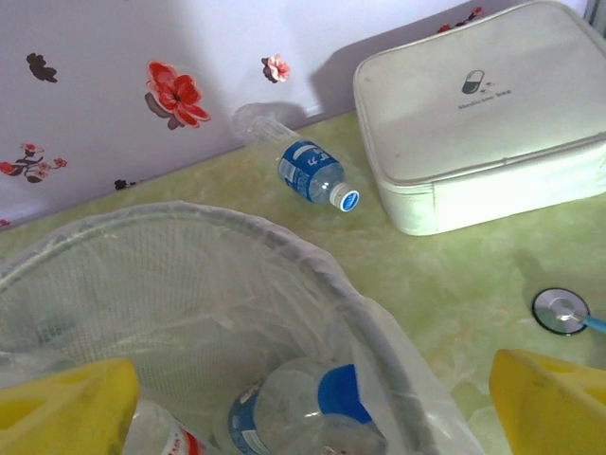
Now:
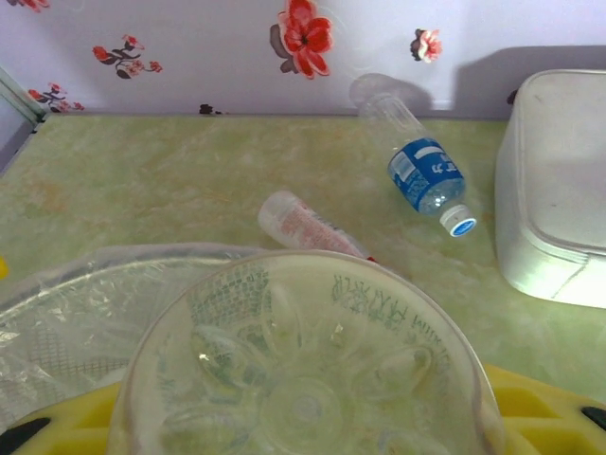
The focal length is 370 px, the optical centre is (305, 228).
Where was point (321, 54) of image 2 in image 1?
[196, 104]
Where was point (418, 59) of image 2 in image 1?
[275, 81]
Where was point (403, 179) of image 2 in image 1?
[291, 180]
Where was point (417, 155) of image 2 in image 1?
[294, 157]
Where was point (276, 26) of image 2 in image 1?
[149, 93]
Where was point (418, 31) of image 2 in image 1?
[263, 60]
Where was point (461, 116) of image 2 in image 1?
[333, 114]
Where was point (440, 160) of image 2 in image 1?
[314, 154]
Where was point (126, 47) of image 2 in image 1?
[27, 155]
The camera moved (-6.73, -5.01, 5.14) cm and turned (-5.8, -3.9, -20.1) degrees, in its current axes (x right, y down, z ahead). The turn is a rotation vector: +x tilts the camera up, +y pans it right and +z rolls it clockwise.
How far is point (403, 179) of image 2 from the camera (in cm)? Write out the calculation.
Match in image 1: (291, 180)
Lens distortion: small
With the camera's turn undone = (291, 180) rotated by (5.8, 3.9, 20.1) degrees = (340, 144)
Parallax in x = 340 − 403 = -63 px
Pixels from centre = 340 − 305 = 35 px
Depth = (focal length × move right − pixels from centre × move ahead) / parallax = (370 × (-6.73) − 35 × 5.14) / (-63) = (-2490.1 − 179.9) / (-63) = -2670 / (-63) = 42.4 cm
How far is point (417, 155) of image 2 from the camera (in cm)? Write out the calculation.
Match in image 1: (294, 157)
Lens distortion: small
With the camera's turn undone = (294, 157) rotated by (5.8, 3.9, 20.1) degrees = (351, 123)
Parallax in x = 351 − 417 = -66 px
Pixels from centre = 351 − 305 = 46 px
Depth = (focal length × move right − pixels from centre × move ahead) / parallax = (370 × (-6.73) − 46 × 5.14) / (-66) = (-2490.1 − 236.44) / (-66) = -2726.54 / (-66) = 41.3 cm
